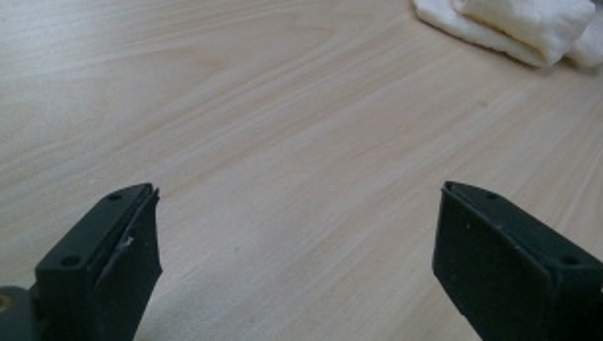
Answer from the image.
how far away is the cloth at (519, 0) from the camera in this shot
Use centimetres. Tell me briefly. The range from the camera to the cloth at (519, 0) is 28.1 cm.
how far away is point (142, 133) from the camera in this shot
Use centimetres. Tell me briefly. The range from the camera to point (142, 133) is 16.4 cm.
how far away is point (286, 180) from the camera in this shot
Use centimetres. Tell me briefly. The range from the camera to point (286, 180) is 17.3 cm.
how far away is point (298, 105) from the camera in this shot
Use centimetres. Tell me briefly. The range from the camera to point (298, 105) is 20.3 cm.
